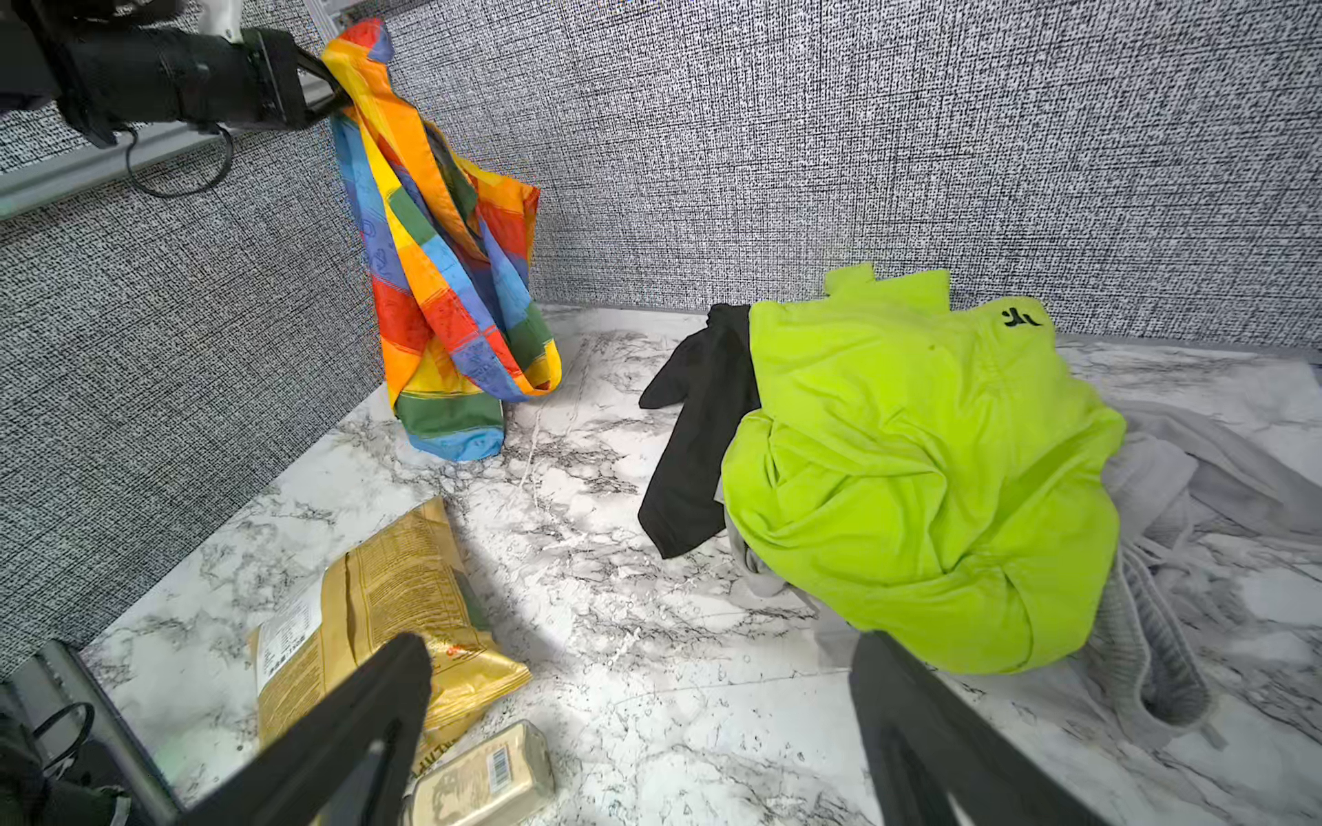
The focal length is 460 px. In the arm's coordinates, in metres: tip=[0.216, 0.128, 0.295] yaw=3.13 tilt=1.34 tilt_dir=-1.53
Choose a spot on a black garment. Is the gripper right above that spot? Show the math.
Black garment: at (704, 376)
Where the gripper would land: below the picture
Error right in the picture ≈ 0.024 m
Error up in the picture ≈ 0.359 m
Picture right, in the arm's axes = (cos(yaw), sin(yaw)) = (cos(3.13), sin(3.13)) = (-1.000, 0.012)
Picture up, in the arm's axes = (-sin(yaw), cos(yaw)) = (-0.012, -1.000)
Move = error right × picture right + error up × picture up = 0.024 × (-1.000, 0.012) + 0.359 × (-0.012, -1.000) = (-0.028, -0.359) m
Target = tip + move = (0.216, 0.128) + (-0.028, -0.359) = (0.188, -0.231) m
Distance to move = √((-0.028)² + (-0.359)²) = 0.360 m
Lined up (within 0.02 m)? 0.360 ≥ 0.02, so no
